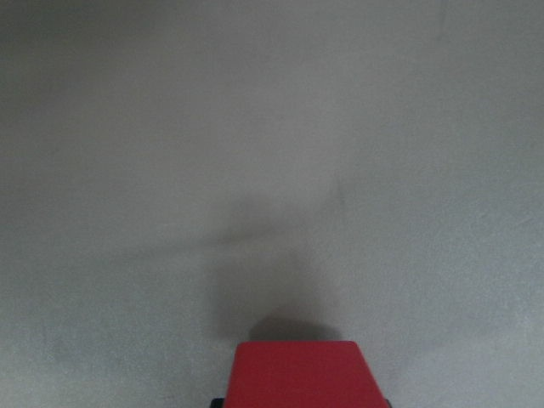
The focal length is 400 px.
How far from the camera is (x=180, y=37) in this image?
160 mm

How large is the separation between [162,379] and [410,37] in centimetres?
17.7

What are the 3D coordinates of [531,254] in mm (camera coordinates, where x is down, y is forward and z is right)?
(21, 168, 111)

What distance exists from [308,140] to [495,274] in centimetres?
9.8

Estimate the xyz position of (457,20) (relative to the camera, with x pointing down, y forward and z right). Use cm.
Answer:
(-7.6, 16.1, 7.6)

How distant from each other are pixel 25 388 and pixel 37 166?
0.317ft

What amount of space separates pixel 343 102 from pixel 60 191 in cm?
12.3

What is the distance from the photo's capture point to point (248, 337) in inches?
6.68

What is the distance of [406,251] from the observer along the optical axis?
0.17 metres

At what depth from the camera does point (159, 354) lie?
6.69 inches

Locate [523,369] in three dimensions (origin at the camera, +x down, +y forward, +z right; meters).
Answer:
(0.071, 0.172, 0.110)

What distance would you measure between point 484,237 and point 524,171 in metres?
0.03

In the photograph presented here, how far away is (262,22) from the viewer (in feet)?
0.53

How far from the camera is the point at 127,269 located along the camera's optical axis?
0.17 metres

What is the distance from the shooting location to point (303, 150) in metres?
0.16

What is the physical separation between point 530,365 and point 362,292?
0.08 m

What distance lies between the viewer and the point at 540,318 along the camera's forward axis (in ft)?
0.56

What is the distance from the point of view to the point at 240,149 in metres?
0.16
